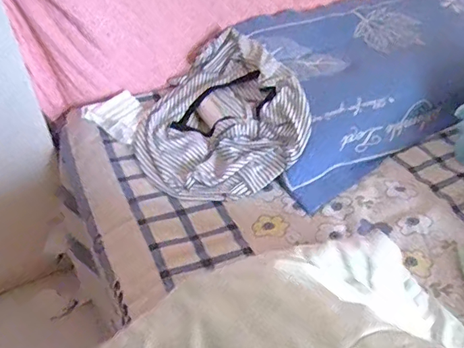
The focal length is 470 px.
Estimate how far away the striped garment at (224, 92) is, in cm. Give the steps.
Endpoints: (285, 66), (161, 190)
Real span ≈ 34.6 cm
Span in pixels = √((285 - 161)² + (190 - 66)²) = 175 px
Distance = focal length · real span / span in pixels = 470 · 34.6 / 175 = 92.9 cm
